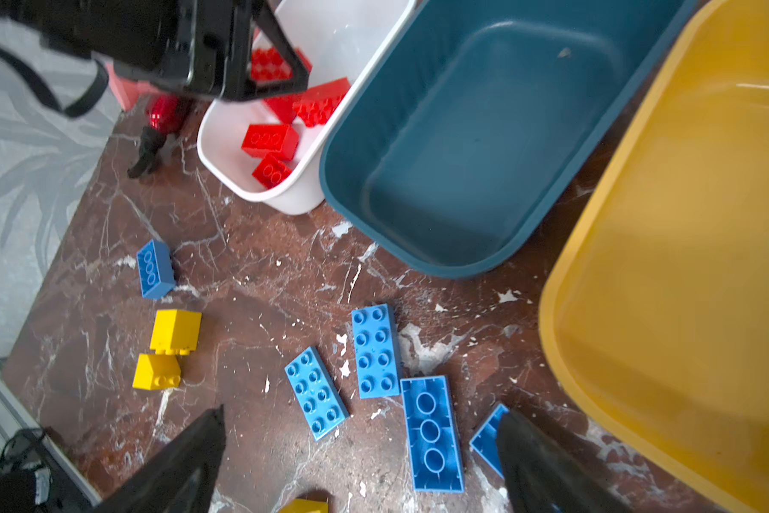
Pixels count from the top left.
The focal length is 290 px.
How far is the teal container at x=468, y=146 from my fingertips in centimeters? Return JSON. Answer: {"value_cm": 23.6}
